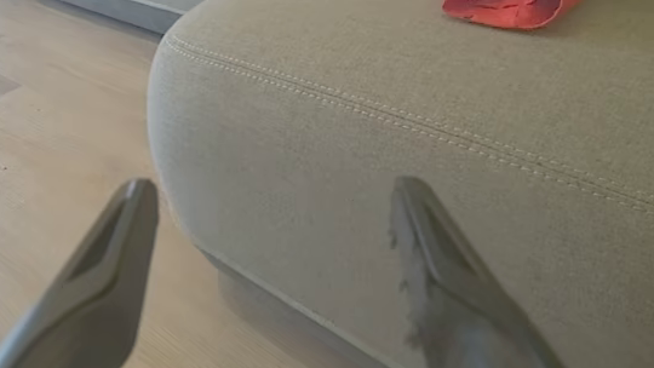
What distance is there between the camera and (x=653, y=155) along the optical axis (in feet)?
1.11

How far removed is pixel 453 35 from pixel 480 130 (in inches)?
3.51

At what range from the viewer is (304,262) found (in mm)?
516

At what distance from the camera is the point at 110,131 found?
1.02m

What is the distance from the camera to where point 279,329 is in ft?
2.27

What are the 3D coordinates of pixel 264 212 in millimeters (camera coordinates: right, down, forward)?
(-55, 24, 520)

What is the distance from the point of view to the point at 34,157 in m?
0.98

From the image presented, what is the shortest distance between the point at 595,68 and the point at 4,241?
78.1 centimetres

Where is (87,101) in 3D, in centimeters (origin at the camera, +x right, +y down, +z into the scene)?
(-45.9, -15.8, 110.7)

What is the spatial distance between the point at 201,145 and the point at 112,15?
929 millimetres

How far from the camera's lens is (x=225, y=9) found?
523mm

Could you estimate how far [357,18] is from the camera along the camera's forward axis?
1.536 feet

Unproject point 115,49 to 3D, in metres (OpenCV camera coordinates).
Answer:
(-0.472, -0.300, 1.282)

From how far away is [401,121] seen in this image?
40.2 centimetres

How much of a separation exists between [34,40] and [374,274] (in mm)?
1208

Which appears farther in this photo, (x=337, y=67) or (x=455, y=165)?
(x=337, y=67)

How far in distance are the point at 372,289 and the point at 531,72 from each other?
20.1 centimetres

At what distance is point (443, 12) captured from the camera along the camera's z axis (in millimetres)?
450

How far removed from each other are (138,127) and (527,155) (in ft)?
2.66
